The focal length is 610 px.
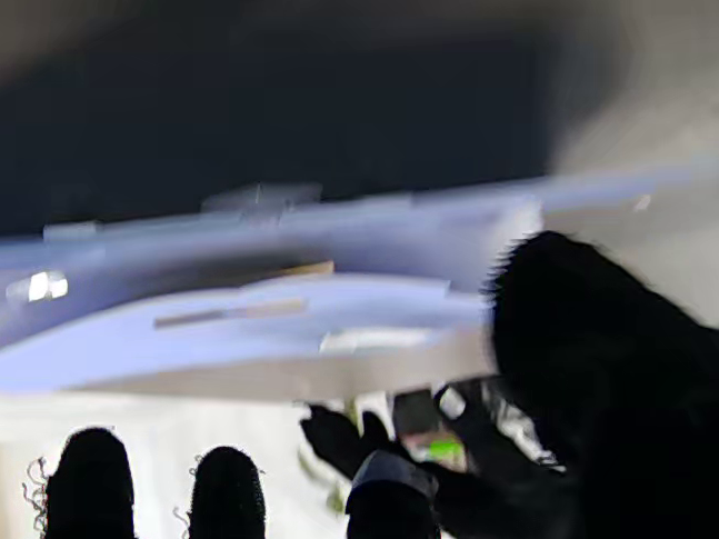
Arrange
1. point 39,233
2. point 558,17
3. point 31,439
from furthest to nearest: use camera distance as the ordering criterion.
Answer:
point 31,439, point 39,233, point 558,17

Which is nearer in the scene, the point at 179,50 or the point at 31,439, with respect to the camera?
the point at 179,50

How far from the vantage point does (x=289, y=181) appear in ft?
0.906

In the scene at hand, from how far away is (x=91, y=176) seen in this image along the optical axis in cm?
23.6

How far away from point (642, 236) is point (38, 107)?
0.385 meters

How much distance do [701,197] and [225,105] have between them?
30.1cm

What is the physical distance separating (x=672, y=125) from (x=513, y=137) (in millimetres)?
72

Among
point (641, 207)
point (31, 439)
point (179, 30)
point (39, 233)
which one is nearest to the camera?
point (179, 30)

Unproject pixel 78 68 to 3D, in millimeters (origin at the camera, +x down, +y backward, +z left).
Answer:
(-63, -179, 87)

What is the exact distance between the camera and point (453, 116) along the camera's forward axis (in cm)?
25.7

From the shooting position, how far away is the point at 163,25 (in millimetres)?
173

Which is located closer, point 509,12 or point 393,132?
point 509,12

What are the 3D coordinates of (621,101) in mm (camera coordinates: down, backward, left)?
(-66, -277, -100)

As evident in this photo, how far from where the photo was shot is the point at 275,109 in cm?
22.5

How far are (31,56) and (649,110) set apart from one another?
24.5 centimetres

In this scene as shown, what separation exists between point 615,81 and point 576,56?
0.030m

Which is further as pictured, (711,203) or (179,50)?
(711,203)

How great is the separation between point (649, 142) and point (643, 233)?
0.139m

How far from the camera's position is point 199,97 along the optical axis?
207 mm

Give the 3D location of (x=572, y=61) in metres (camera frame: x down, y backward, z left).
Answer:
(-0.073, -0.243, -0.072)

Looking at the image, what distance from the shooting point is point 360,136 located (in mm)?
255

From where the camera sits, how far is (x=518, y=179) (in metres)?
0.326

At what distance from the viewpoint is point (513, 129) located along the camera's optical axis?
0.278 meters
